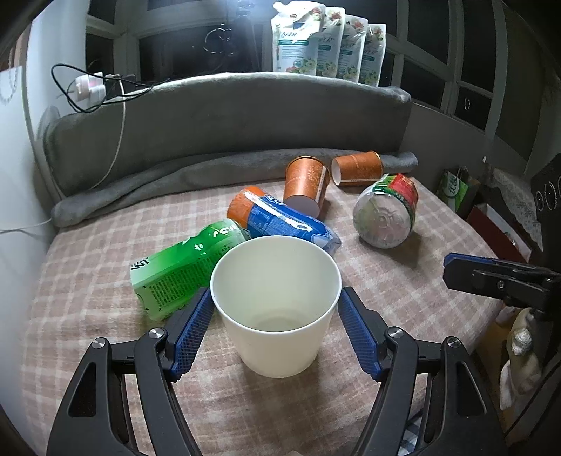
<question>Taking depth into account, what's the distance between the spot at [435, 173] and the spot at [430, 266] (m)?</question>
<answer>about 0.536m</answer>
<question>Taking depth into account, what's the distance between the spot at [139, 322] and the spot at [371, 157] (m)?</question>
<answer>about 0.435m</answer>
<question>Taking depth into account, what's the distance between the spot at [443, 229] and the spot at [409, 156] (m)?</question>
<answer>about 0.230m</answer>
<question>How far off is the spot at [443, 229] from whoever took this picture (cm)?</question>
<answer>about 30.7cm</answer>
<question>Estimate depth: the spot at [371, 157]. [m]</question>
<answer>about 0.357m</answer>
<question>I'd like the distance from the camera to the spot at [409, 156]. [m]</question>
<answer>about 0.440m</answer>
